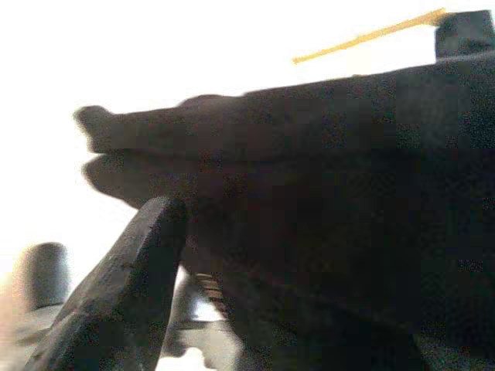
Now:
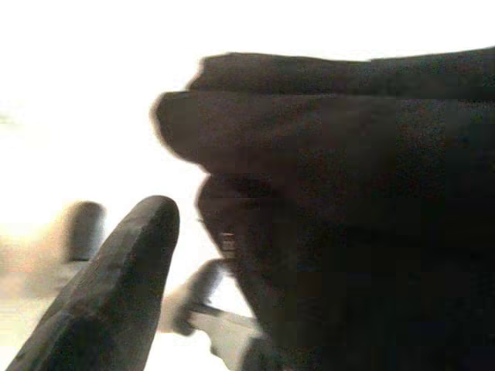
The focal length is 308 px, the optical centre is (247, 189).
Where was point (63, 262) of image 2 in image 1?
[30, 310]
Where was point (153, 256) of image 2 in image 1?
on the gripper
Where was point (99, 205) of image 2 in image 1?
[59, 245]
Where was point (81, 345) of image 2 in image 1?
on the gripper
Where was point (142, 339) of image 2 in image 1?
on the gripper
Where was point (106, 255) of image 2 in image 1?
on the gripper
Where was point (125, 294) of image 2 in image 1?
on the gripper
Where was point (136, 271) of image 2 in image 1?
on the gripper
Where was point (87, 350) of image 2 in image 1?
on the gripper
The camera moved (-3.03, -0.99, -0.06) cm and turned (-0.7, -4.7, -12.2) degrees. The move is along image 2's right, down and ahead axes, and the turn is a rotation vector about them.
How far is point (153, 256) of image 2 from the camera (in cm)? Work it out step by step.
In image 1: it moves with the camera, so can't triangulate
Depth by eye ≈ 7.4 cm
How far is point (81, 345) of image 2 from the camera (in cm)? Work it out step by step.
In image 1: it moves with the camera, so can't triangulate
Depth by eye ≈ 5.6 cm
